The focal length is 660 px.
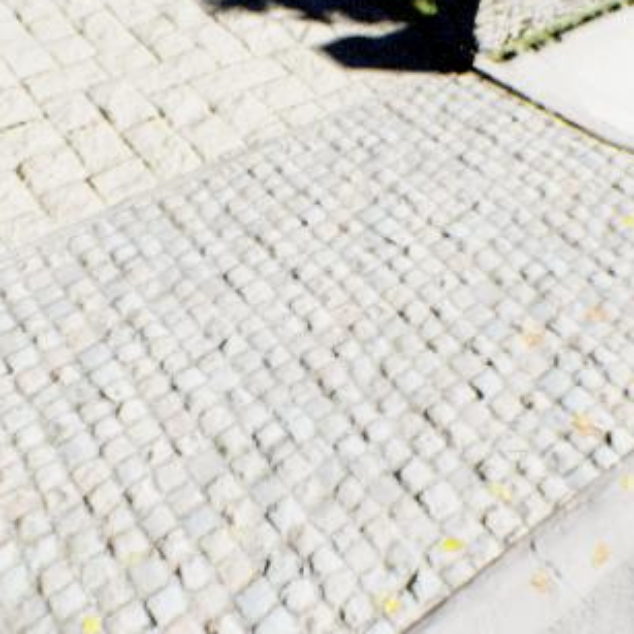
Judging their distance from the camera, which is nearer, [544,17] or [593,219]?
[593,219]

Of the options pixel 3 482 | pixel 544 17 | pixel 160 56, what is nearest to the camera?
pixel 3 482

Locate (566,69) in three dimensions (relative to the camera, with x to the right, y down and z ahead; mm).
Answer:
(2138, -2128, 5913)

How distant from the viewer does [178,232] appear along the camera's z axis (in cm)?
449

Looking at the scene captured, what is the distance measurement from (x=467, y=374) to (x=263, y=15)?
4.22 meters

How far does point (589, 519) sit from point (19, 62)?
18.1ft

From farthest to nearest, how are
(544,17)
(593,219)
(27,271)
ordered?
(544,17), (593,219), (27,271)

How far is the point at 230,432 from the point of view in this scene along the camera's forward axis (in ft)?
11.6

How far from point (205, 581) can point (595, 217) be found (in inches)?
143

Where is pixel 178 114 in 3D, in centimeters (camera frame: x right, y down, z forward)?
(-113, -162, 531)

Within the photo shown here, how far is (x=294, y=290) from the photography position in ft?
13.8

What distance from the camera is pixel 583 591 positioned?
3224mm

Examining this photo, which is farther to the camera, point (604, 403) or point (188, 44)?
point (188, 44)

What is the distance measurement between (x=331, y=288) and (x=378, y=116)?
6.33 ft

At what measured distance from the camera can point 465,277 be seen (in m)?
4.37

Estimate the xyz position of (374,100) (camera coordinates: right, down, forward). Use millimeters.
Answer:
(462, -1789, 5583)

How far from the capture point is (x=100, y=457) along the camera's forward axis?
339cm

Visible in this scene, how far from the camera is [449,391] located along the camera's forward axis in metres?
3.84

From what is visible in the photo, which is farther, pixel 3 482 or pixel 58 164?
pixel 58 164

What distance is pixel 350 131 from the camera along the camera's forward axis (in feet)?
17.4

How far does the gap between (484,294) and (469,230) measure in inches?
22.3

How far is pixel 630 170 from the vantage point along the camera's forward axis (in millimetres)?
5173

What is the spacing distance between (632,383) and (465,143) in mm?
2272
